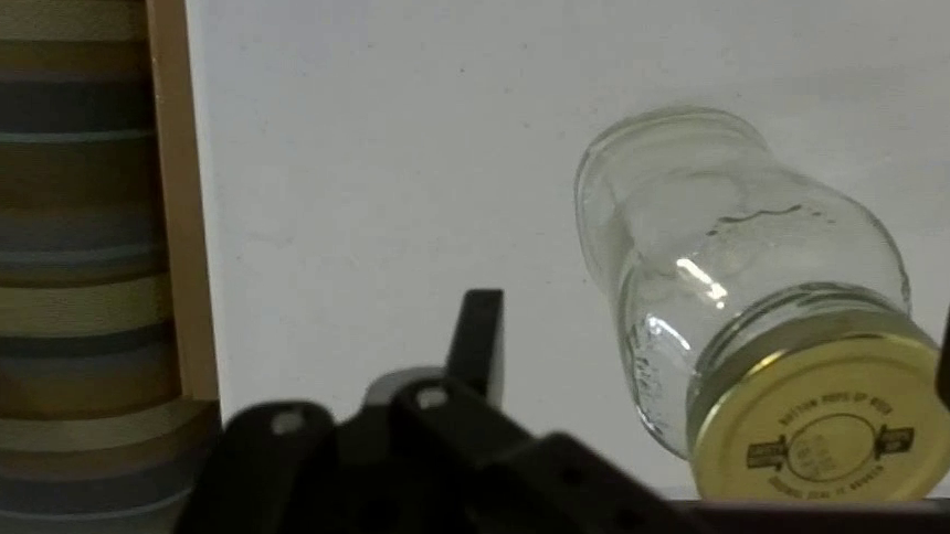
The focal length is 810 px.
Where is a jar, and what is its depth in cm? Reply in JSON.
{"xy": [779, 355], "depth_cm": 17.6}
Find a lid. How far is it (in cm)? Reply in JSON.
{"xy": [823, 424], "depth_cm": 18.4}
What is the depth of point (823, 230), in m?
0.21
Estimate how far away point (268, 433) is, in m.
0.10
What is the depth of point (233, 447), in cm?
10.2
